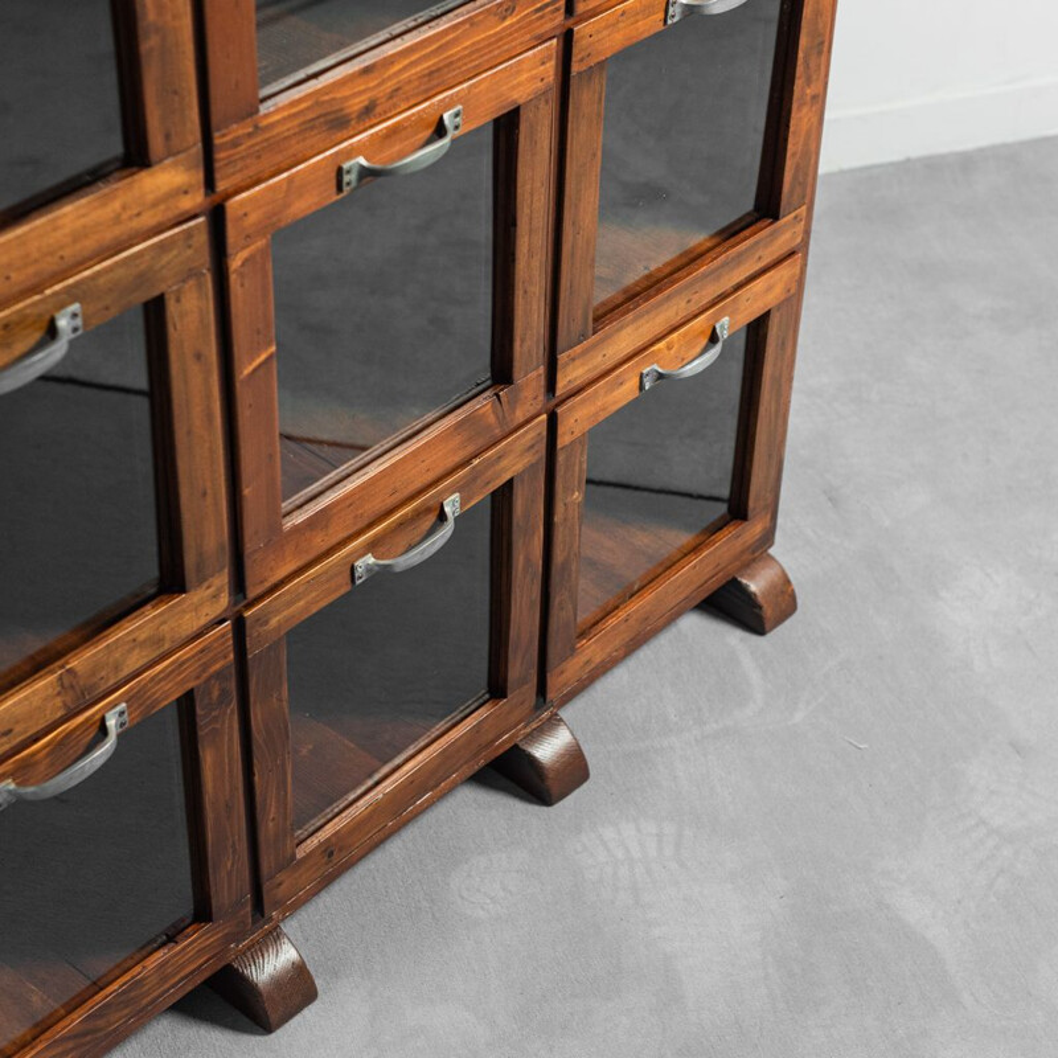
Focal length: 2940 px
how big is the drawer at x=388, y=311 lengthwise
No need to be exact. 0.4 m
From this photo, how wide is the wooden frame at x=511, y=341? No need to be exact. 0.3 m
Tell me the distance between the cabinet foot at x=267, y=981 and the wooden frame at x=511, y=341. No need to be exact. 0.6 m
